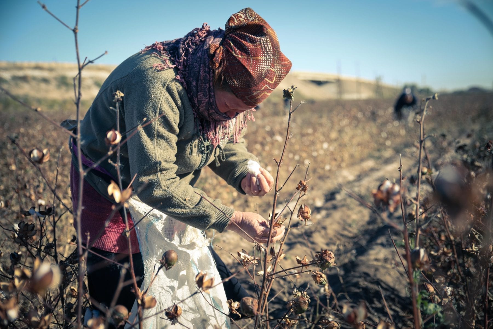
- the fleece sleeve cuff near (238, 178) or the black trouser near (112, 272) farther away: fleece sleeve cuff
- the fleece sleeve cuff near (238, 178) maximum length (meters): 0.108
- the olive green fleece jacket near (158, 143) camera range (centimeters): 116.4
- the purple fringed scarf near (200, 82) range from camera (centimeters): 122.4
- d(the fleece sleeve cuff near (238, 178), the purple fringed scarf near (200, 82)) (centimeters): 43.6
